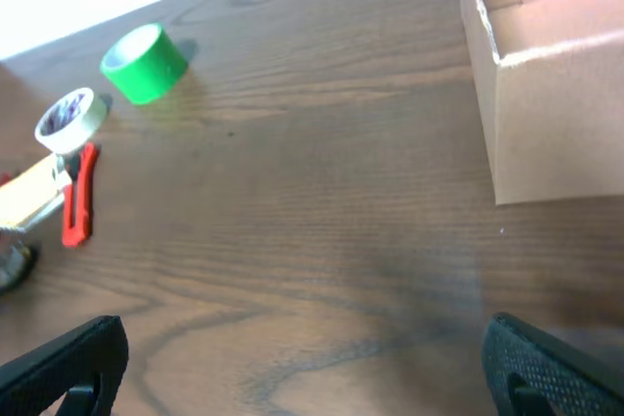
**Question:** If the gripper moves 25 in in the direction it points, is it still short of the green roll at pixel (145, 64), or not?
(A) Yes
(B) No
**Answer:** (B)

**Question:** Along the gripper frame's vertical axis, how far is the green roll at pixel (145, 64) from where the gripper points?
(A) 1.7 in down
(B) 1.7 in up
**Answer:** (B)

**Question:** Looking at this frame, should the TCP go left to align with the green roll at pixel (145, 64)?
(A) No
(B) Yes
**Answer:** (B)

